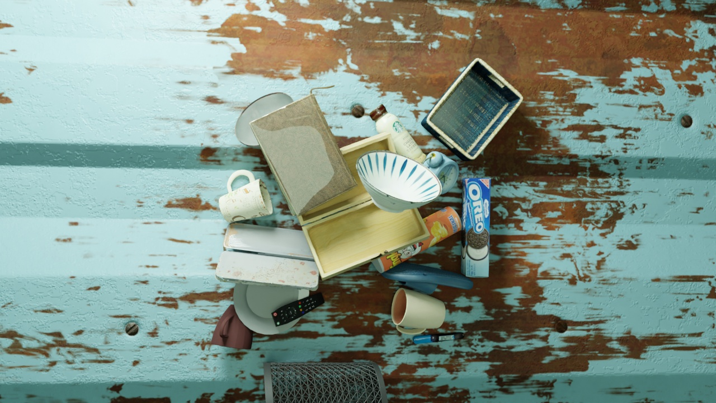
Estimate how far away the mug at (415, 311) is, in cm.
116.8
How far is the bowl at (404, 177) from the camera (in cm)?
102.9
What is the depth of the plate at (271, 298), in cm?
114.3
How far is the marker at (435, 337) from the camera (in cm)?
120.2
